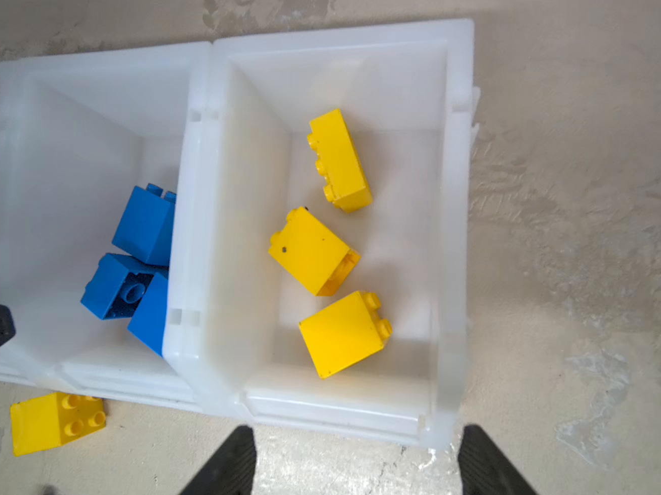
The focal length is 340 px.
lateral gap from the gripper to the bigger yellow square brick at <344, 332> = Left by 0.005m.
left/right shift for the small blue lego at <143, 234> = Left by 0.131m.
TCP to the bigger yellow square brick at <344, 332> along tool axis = 0.084m.
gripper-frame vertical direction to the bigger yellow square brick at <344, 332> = Down.
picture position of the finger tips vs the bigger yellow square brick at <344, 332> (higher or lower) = Lower.
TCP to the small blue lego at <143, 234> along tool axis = 0.135m.
